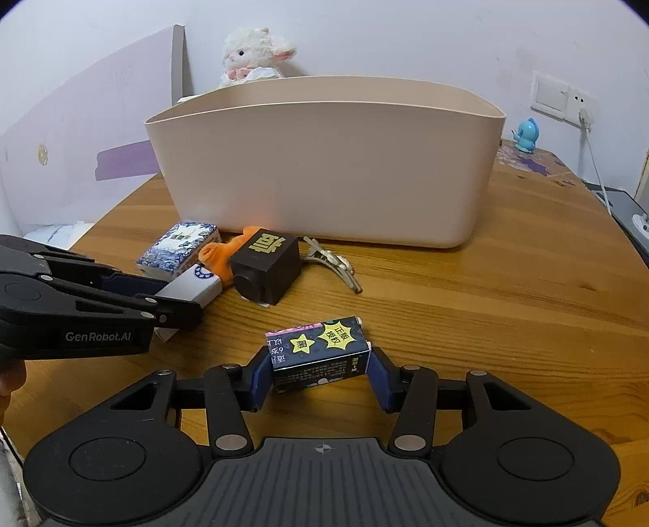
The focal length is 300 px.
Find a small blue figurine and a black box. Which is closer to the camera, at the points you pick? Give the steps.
Small blue figurine: at (528, 129), depth ~ 42.7 cm
Black box: at (264, 268), depth ~ 18.6 cm
Comparison: 18.6 < 42.7
Closer to the camera: black box
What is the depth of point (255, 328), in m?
0.191
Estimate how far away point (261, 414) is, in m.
0.149
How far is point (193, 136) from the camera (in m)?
0.187
